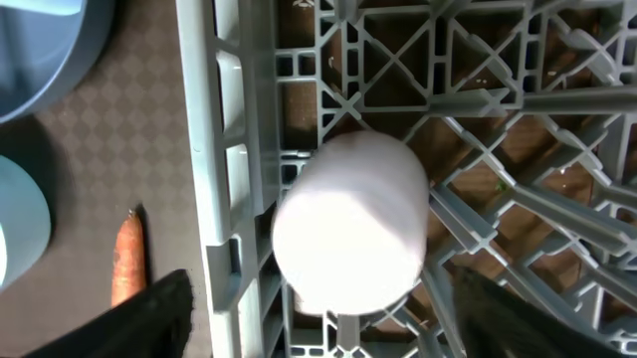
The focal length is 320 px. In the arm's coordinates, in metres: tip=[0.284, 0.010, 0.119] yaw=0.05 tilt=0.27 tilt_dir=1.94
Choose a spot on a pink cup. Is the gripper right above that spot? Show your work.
Pink cup: pixel (354, 224)
Where the gripper would land: (321, 262)
Offset right in the image ≈ 0.012 m
Offset up in the image ≈ 0.016 m
Image right, in the arm's axes = (cos(yaw), sin(yaw)) = (cos(0.05), sin(0.05)) = (0.999, 0.050)
Image up, in the arm's axes = (-sin(yaw), cos(yaw)) = (-0.050, 0.999)
Move = offset right * image right + offset up * image up = 0.012 * (0.999, 0.050) + 0.016 * (-0.050, 0.999) = (0.011, 0.017) m
New position = tip + move = (0.284, 0.010) + (0.011, 0.017) = (0.295, 0.027) m
Distance to move = sqrt(0.011^2 + 0.017^2) = 0.02025 m
Lined up (within 0.02 m)? 0.02025 >= 0.02, so no
